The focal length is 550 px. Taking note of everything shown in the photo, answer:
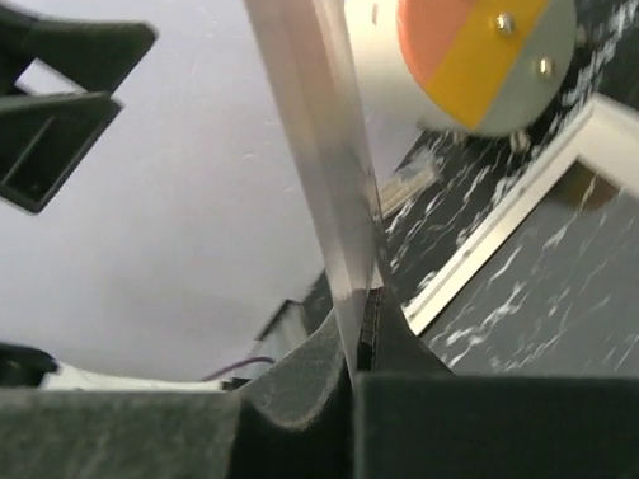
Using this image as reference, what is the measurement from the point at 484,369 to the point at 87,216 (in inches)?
24.17

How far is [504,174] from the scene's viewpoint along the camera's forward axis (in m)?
0.670

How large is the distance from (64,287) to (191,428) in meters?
0.940

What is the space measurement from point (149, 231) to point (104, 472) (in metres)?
0.888

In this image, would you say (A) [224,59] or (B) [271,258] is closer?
(A) [224,59]

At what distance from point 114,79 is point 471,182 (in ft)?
1.530

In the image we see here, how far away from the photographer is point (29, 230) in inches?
33.41

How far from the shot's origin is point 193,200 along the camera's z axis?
2.887 ft

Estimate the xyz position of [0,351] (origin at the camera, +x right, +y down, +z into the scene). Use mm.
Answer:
(-338, 120, 641)

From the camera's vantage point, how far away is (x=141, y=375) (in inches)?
39.10

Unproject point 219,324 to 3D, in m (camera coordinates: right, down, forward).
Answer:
(-0.168, 0.146, 0.983)

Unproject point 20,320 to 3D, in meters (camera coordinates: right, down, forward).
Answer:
(-0.446, 0.123, 0.900)

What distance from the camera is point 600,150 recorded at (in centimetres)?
54.8

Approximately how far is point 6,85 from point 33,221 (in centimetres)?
50.4

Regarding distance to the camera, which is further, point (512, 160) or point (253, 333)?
point (253, 333)

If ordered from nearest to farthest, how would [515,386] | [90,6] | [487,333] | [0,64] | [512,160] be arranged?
1. [515,386]
2. [0,64]
3. [487,333]
4. [512,160]
5. [90,6]

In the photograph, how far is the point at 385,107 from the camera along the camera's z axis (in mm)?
686

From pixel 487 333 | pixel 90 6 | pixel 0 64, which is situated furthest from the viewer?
pixel 90 6

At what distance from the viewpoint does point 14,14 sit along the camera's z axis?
398 mm

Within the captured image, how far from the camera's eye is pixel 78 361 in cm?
95.4

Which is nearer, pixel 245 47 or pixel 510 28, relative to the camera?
pixel 510 28

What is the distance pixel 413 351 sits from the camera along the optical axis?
0.093m

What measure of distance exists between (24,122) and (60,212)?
0.566 metres
